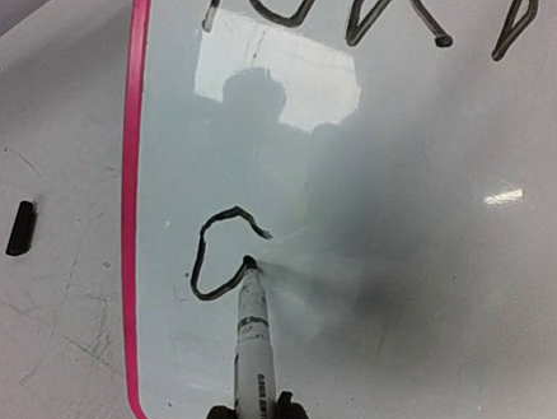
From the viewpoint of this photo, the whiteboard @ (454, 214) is 0.116 m away.
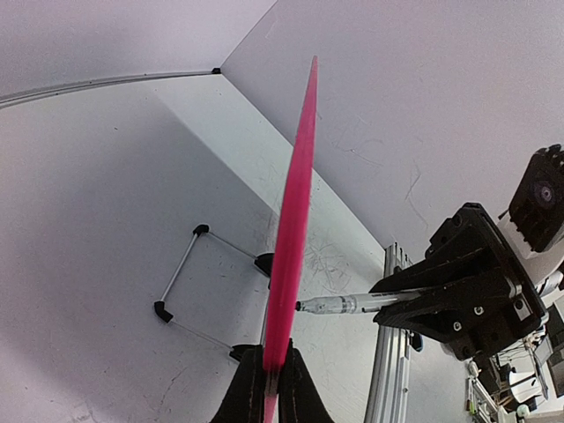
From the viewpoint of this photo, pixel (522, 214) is 0.126 m away.
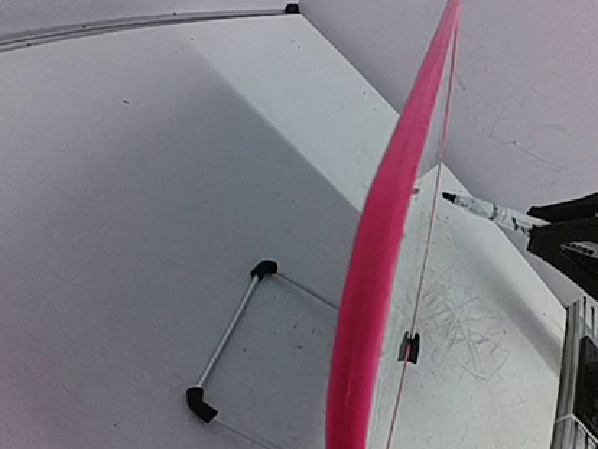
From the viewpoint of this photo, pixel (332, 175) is 0.572 m away.
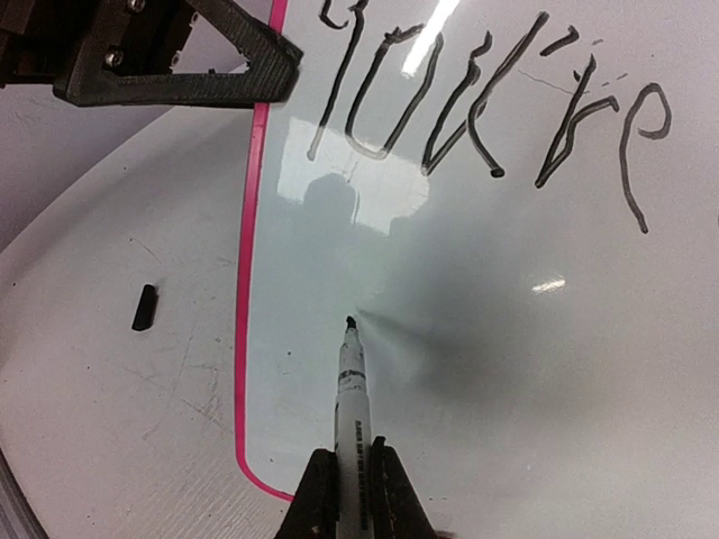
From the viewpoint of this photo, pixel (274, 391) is 0.169 m away.
